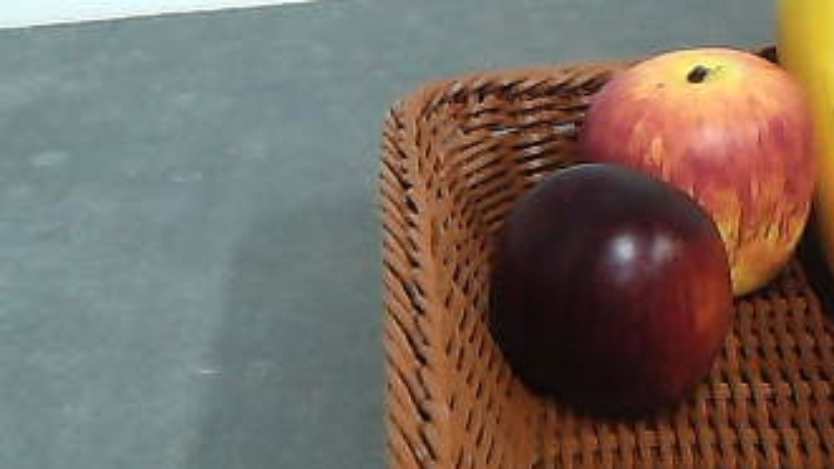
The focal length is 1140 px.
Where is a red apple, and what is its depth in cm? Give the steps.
Pixel: (716, 122)
Edges: (631, 66), (804, 220)
Size in pixels = √((804 - 631)² + (220 - 66)²) = 232 px
True size ≈ 6.8 cm
Depth = focal length × true size / size in pixels = 1140 × 6.8 / 232 = 33.4 cm
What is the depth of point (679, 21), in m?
0.607
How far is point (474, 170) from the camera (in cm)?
39.4
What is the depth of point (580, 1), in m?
0.652
